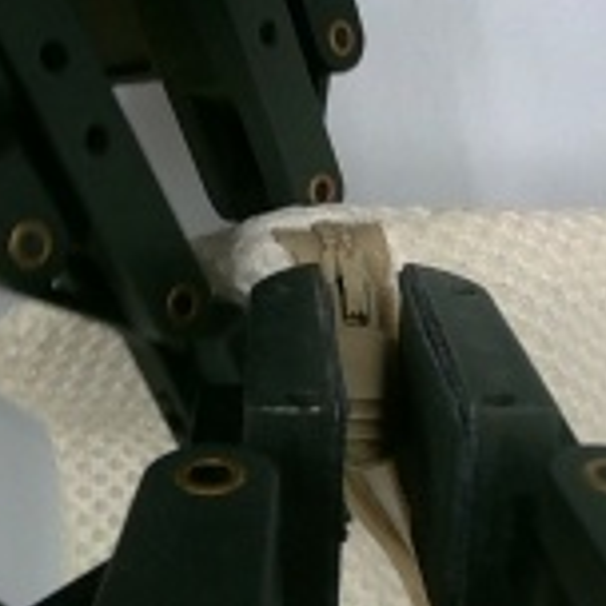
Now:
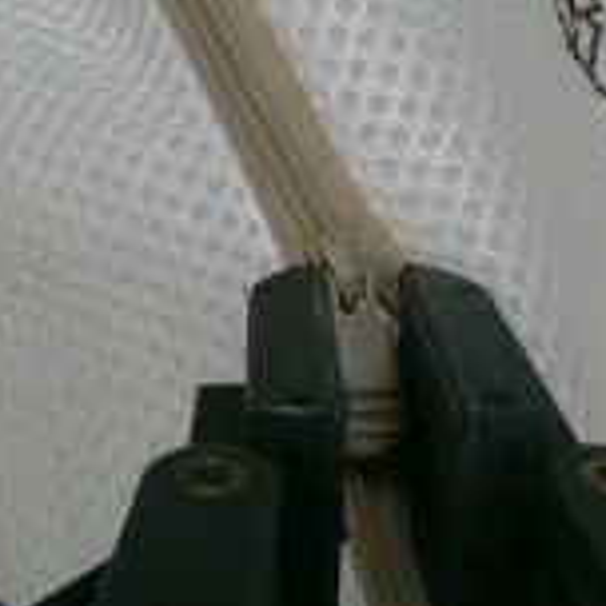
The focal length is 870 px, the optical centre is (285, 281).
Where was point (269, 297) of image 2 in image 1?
on the gripper
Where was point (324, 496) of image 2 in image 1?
on the gripper
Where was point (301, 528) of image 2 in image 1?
on the gripper
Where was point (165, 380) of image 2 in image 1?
out of view
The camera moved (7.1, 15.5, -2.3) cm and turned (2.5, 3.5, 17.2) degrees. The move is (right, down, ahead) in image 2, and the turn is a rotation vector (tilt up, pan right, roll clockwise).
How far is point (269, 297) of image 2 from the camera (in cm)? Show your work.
Same point in image 1: it moves with the camera, so can't triangulate
Depth by eye ≈ 9.2 cm
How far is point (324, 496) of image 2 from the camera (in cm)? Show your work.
Same point in image 1: it moves with the camera, so can't triangulate
Depth by eye ≈ 7.6 cm
